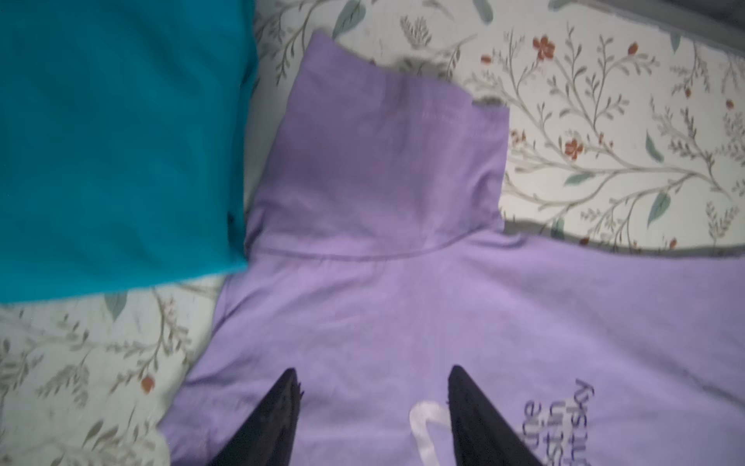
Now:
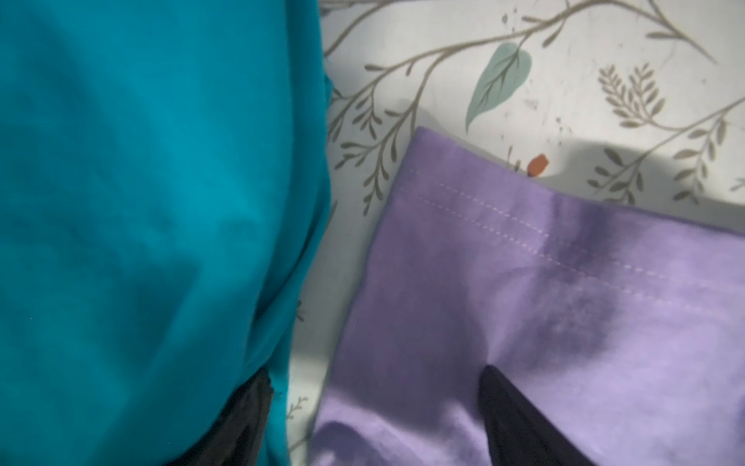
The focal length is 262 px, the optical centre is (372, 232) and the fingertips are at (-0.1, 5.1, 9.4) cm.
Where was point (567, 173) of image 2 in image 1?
[387, 67]
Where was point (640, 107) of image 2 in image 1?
[420, 39]
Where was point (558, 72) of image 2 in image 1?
[379, 17]
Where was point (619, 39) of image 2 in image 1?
[409, 3]
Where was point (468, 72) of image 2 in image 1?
[332, 12]
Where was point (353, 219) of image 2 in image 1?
[270, 88]
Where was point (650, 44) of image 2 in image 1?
[424, 8]
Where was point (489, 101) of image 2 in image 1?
[344, 28]
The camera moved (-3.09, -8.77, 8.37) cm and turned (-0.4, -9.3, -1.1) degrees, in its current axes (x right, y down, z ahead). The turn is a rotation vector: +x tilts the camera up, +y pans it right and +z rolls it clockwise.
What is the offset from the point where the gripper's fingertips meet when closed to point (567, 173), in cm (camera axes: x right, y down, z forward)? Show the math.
In image 1: (387, 67)
Lens distortion: small
Without the rotation = (387, 67) rotated by (0.4, 9.3, 1.1) degrees = (434, 61)
Parallax in x = 434 - 567 = -133 px
Pixels from centre = 434 - 372 = 62 px
Depth = (focal length × move right - pixels from centre × move ahead) / parallax = (262 × (-3.09) - 62 × 8.37) / (-133) = (-809.58 - 518.94) / (-133) = -1328.52 / (-133) = 10.0 cm
Right of the camera ≈ 7.4 cm
Down from the camera ≈ -2.1 cm
Offset = (right, down, depth) - fingertips = (7.4, -2.1, 10.0) - (-0.1, 5.1, 9.4) = (7.5, -7.2, 0.6) cm
Between the fingers? no
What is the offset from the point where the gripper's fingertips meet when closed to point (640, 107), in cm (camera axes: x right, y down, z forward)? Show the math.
In image 1: (420, 39)
Lens distortion: small
Without the rotation = (420, 39) rotated by (0.4, 9.3, 1.1) degrees = (470, 29)
Parallax in x = 470 - 640 = -170 px
Pixels from centre = 470 - 372 = 98 px
Depth = (focal length × move right - pixels from centre × move ahead) / parallax = (262 × (-3.09) - 98 × 8.37) / (-170) = (-809.58 - 820.26) / (-170) = -1629.84 / (-170) = 9.6 cm
Right of the camera ≈ 9.9 cm
Down from the camera ≈ -4.3 cm
Offset = (right, down, depth) - fingertips = (9.9, -4.3, 9.6) - (-0.1, 5.1, 9.4) = (10.0, -9.4, 0.2) cm
Between the fingers? no
